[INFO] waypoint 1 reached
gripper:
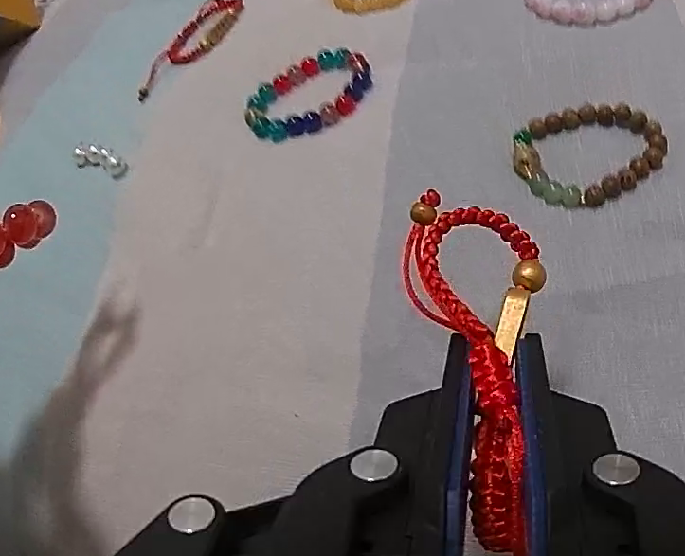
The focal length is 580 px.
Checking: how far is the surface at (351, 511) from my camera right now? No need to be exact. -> Approximately 7 centimeters.
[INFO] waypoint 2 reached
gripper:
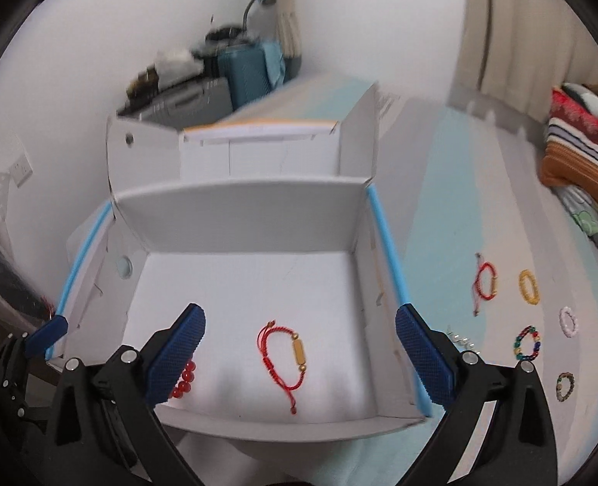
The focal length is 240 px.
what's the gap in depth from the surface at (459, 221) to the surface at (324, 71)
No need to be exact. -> Approximately 64 centimeters.
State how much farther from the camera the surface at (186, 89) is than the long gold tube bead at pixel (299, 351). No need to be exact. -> Approximately 44 centimeters.
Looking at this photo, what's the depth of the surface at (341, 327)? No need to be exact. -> Approximately 25 centimeters.
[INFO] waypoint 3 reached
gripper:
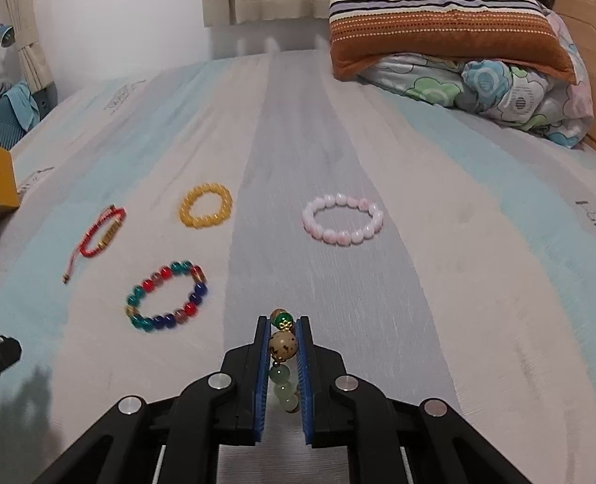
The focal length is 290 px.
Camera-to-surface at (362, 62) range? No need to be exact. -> Approximately 64 centimeters.
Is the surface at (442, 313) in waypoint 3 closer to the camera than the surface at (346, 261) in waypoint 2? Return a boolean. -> True
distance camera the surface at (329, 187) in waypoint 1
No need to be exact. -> Approximately 25 centimeters.
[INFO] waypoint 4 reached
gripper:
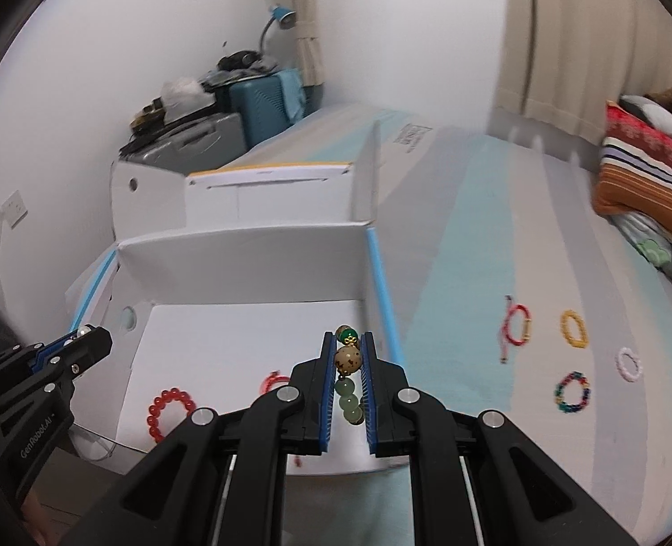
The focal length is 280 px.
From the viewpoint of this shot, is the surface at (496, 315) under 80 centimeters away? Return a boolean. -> True
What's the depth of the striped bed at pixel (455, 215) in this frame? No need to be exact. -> Approximately 53 centimeters.
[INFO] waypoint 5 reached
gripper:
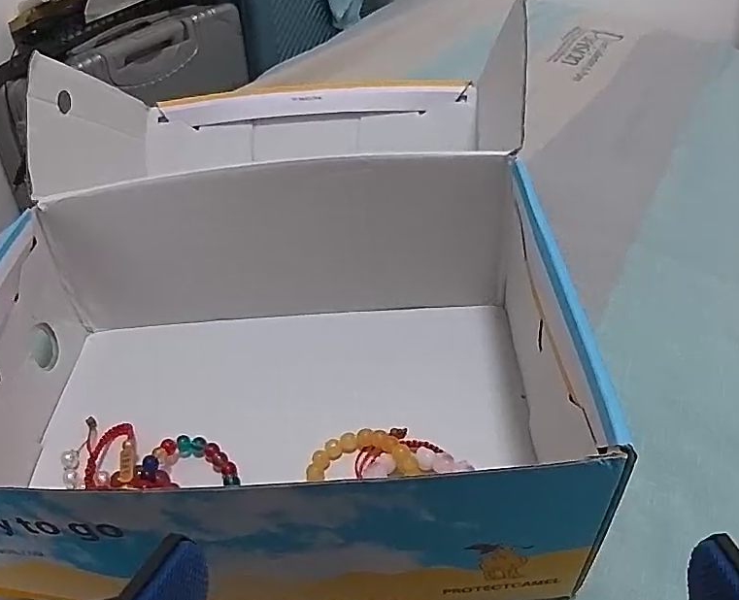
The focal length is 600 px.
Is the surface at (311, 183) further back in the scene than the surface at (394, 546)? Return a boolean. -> True
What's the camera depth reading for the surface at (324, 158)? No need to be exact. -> Approximately 36 centimeters.
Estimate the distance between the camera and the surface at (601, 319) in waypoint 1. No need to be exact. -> Approximately 18 centimeters.
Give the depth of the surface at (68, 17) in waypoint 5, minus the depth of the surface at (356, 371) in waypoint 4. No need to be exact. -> 72 centimeters.
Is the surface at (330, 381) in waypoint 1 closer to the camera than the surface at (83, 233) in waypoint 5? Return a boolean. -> True
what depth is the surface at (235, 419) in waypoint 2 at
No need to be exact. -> Approximately 19 centimeters.
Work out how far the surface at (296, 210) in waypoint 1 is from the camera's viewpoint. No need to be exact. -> Approximately 25 centimeters.
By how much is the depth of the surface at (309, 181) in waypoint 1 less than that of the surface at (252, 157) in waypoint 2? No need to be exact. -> 18 centimeters.
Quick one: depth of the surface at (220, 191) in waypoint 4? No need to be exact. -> Approximately 48 centimeters.
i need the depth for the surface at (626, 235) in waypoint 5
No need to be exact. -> Approximately 49 centimeters.
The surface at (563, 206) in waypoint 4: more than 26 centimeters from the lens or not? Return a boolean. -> True
